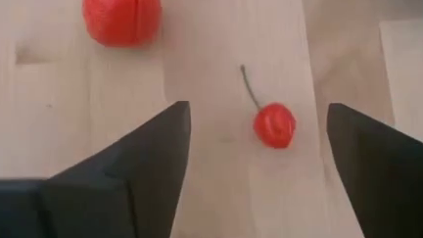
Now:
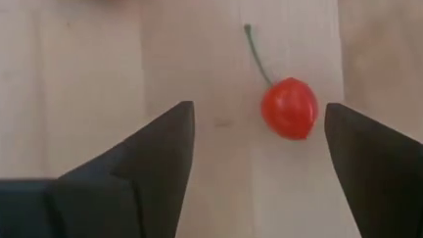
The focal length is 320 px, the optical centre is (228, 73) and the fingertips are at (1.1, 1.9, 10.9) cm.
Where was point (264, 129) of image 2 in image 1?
[257, 142]
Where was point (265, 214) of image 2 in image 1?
[261, 213]
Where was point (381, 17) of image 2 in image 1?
[341, 58]
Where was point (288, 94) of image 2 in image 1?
[273, 114]
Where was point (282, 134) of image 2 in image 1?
[270, 145]
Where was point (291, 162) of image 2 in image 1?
[279, 168]
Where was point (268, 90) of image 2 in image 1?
[258, 112]
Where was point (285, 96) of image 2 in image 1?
[271, 115]
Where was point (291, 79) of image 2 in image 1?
[275, 103]
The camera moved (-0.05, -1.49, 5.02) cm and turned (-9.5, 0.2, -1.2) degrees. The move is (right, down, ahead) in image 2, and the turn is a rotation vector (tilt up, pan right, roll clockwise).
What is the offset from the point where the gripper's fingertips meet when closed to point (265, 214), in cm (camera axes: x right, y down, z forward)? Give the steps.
Same point in image 1: (261, 213)
Lens distortion: small
With the camera's turn undone = (261, 213) rotated by (9.5, -0.2, 1.2) degrees = (256, 154)
Parallax in y = 154 - 214 = -60 px
Pixels from centre = 154 - 73 = 81 px
Depth = (focal length * move down - pixels from centre * move ahead) / parallax = (320 * (-1.49) - 81 * 5.02) / (-60) = (-476.8 - 406.62) / (-60) = -883.42 / (-60) = 14.7 cm
Right of the camera = (x - centre x) * depth / focal length = (265 - 228) * 14.7 / 320 = 1.7 cm
Down from the camera = (y - centre y) * depth / focal length = (214 - 73) * 14.7 / 320 = 6.5 cm
From the fingertips = (right, down, depth) - fingertips = (1.7, 6.5, 14.7) - (1.1, 1.9, 10.9) = (0.6, 4.6, 3.8) cm
Would closing now pinch that exact spot? no
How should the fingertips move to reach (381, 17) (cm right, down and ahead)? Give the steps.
Same point in image 1: (341, 58)
Lens distortion: small
With the camera's turn undone = (341, 58) rotated by (9.5, -0.2, 1.2) degrees = (343, 6)
Parallax in x = 343 - 381 = -38 px
Pixels from centre = 343 - 228 = 115 px
Depth = (focal length * move right - pixels from centre * move ahead) / parallax = (320 * (-0.05) - 115 * 5.02) / (-38) = (-16 - 577.3) / (-38) = -593.3 / (-38) = 15.6 cm
Right of the camera = (x - centre x) * depth / focal length = (381 - 228) * 15.6 / 320 = 7.5 cm
Down from the camera = (y - centre y) * depth / focal length = (17 - 73) * 15.6 / 320 = -2.7 cm
From the fingertips = (right, down, depth) - fingertips = (7.5, -2.7, 15.6) - (1.1, 1.9, 10.9) = (6.4, -4.6, 4.7) cm
Would closing now pinch that exact spot? no
